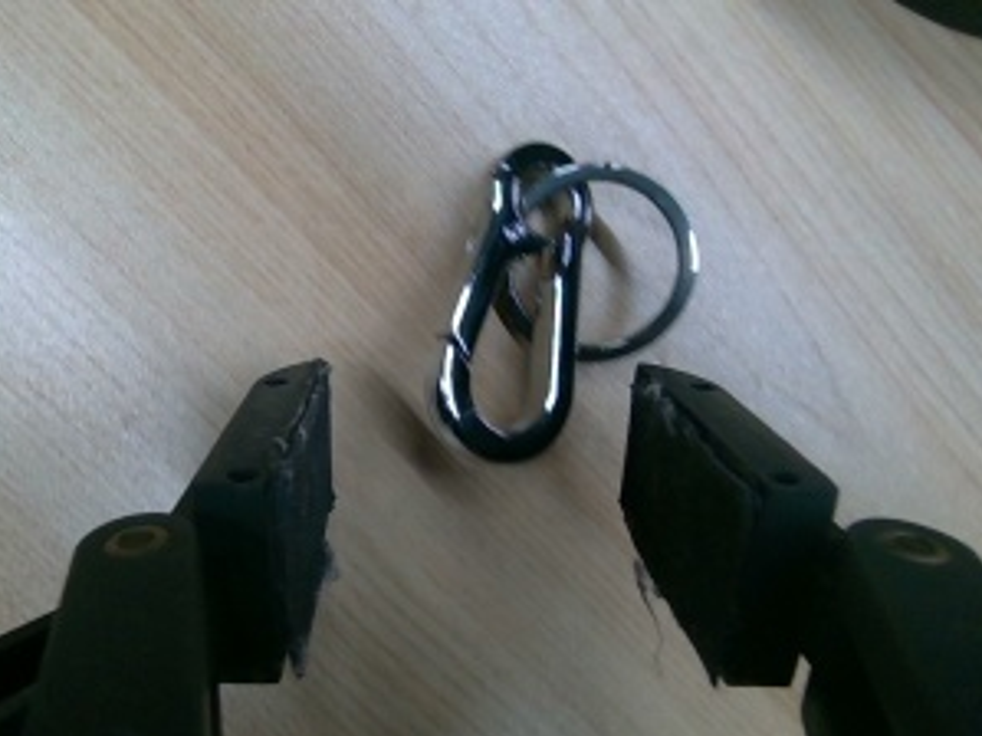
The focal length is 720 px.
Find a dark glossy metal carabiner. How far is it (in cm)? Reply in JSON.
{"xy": [507, 445], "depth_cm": 10.9}
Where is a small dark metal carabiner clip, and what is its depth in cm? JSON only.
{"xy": [523, 198], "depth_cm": 10.8}
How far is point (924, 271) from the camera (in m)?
0.12
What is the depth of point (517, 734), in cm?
11.9
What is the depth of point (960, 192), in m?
0.12
